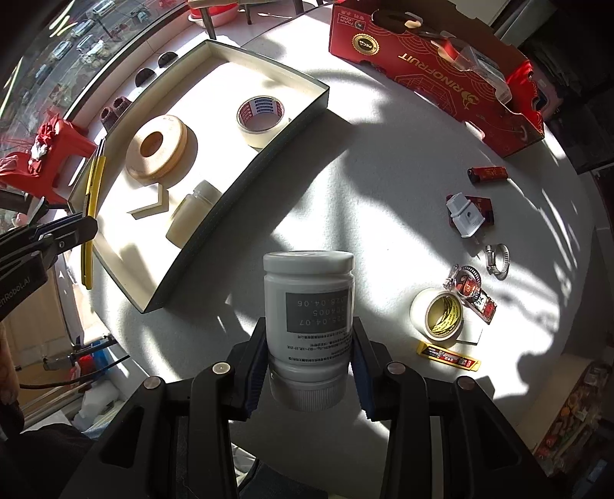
Which is nearer in depth, the white jar seen at (307, 286) or the red carton seen at (463, 92)? Answer: The white jar
the white jar seen at (307, 286), width Answer: 35 mm
What distance separates the tape roll seen at (436, 312) from the red carton seen at (463, 92)? Answer: 260 mm
Give the depth of the tape roll seen at (436, 312) relative to the camera. Answer: 222 mm
